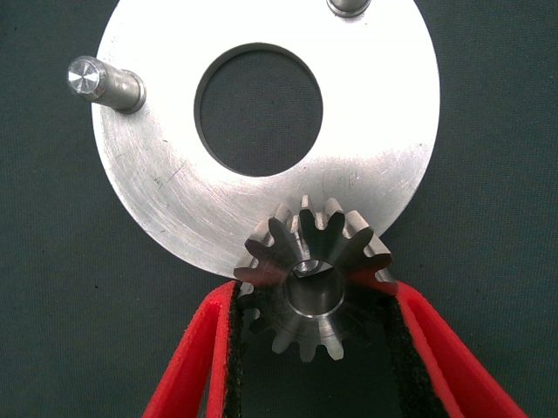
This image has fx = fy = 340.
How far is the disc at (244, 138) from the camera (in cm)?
13.4
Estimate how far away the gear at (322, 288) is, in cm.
8.9
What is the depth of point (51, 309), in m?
0.156
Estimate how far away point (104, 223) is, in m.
0.148
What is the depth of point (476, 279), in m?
0.138
